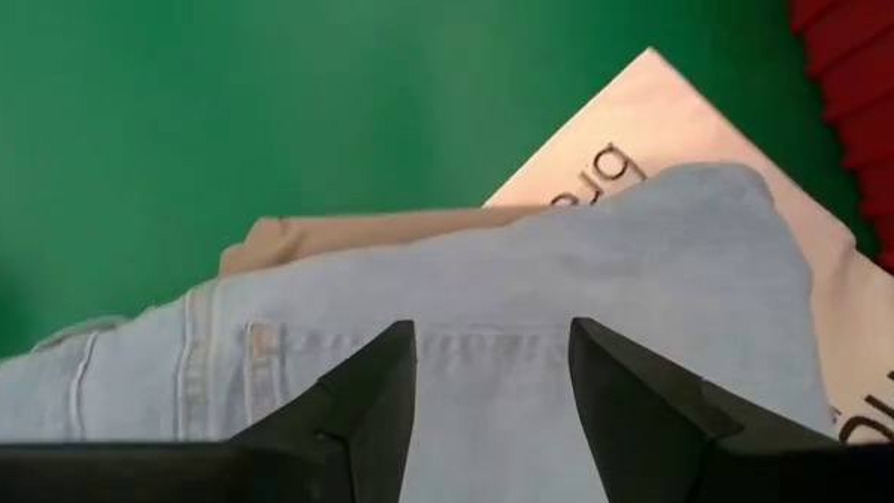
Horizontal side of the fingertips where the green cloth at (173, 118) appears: left
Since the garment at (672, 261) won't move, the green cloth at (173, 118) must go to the right in the image to meet it.
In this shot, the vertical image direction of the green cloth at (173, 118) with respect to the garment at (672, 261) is up.
